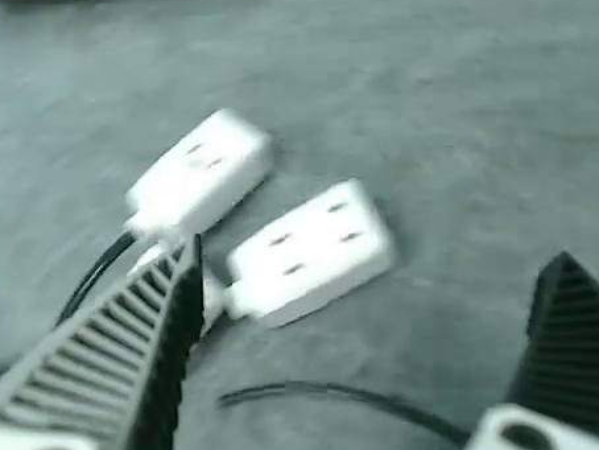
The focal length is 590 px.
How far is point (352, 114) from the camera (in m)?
0.251
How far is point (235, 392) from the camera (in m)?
0.201
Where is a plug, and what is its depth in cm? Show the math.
Pixel: (323, 248)
Edge pixels: (278, 219), (326, 303)
Apparent span = √((326 − 278)² + (303 − 219)²) = 97 px
Physical span ≈ 3.3 cm
Depth = focal length × physical span / apparent span = 590 × 3.3 / 97 = 20.1 cm
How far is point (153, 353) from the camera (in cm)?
9.1
